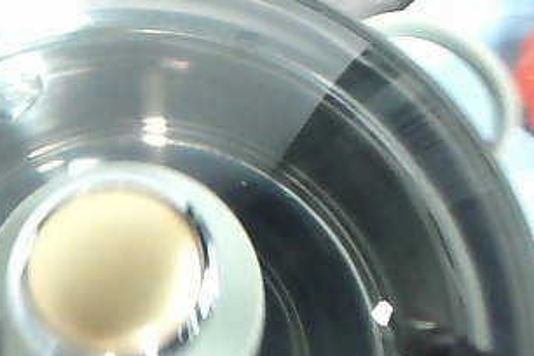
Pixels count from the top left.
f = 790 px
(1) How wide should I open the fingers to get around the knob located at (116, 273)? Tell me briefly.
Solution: Something like 1.6 inches.
